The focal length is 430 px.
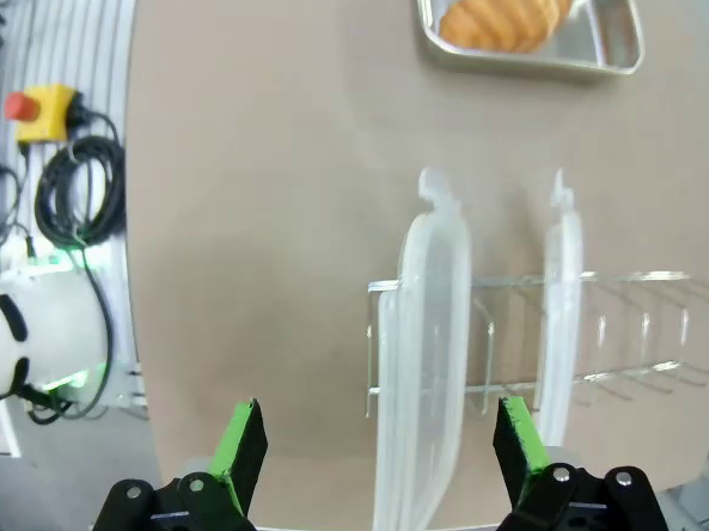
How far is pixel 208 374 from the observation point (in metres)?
0.351

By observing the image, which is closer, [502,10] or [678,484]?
[502,10]

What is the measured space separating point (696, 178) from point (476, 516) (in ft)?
1.253

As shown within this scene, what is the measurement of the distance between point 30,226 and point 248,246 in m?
0.381

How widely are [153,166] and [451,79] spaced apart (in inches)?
10.29

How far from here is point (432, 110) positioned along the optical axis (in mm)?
326

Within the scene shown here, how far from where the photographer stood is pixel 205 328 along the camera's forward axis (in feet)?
1.143

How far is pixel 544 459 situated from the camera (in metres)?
0.096

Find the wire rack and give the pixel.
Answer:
[660,324]

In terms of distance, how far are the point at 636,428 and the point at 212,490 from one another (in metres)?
0.406

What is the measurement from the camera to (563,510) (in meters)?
0.079

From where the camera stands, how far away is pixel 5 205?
1.584 feet

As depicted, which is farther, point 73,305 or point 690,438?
point 73,305

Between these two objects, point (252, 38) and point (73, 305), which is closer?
point (252, 38)

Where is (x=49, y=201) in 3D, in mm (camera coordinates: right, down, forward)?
(-403, -87, 470)

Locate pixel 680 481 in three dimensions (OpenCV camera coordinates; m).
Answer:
(0.359, 0.233, 0.334)

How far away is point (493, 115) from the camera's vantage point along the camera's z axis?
32.4 centimetres

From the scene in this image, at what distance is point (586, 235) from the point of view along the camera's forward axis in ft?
1.068
